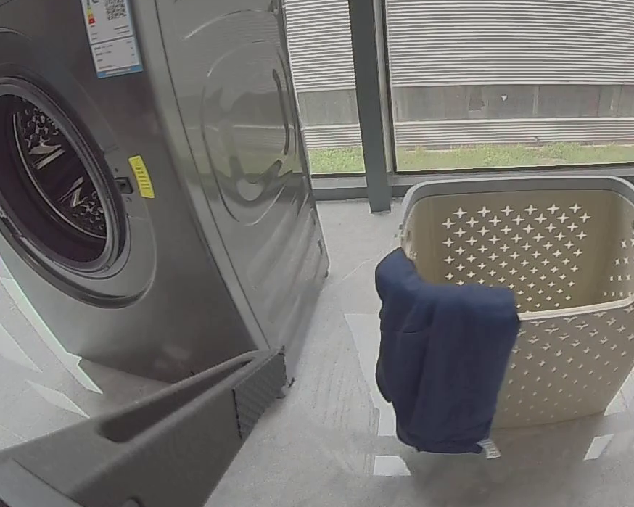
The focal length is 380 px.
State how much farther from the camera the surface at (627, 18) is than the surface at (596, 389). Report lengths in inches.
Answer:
8.2 inches
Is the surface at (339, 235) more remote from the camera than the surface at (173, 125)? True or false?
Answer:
true
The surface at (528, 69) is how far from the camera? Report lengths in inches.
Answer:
34.7 inches
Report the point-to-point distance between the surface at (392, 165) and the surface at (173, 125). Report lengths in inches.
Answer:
35.8 inches
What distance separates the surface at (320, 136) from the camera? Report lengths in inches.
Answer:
47.1 inches
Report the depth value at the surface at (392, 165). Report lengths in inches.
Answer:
47.5 inches
